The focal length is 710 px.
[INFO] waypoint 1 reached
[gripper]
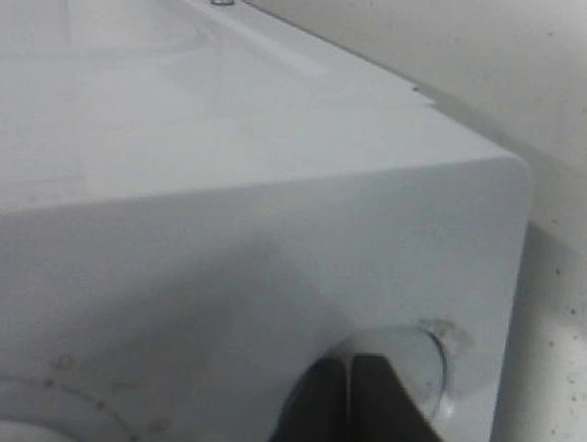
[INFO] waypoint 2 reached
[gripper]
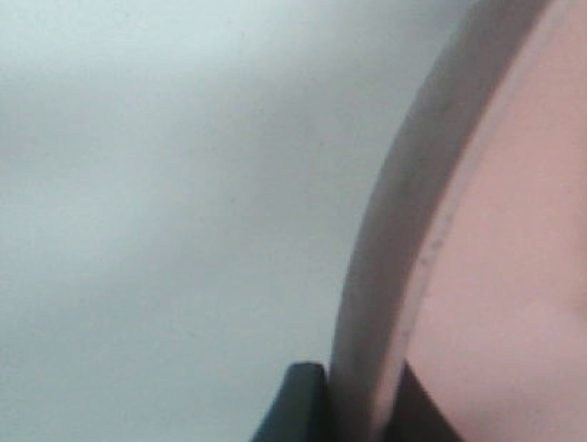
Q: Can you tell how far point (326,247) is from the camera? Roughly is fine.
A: Around 25 cm.
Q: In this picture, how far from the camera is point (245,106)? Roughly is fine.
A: Around 22 cm.
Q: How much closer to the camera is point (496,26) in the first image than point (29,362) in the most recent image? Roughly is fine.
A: 7 cm.
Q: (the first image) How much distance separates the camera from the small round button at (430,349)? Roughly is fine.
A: Around 12 cm.
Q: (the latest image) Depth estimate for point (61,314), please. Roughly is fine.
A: Around 22 cm.
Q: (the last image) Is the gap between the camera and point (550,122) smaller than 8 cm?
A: No.
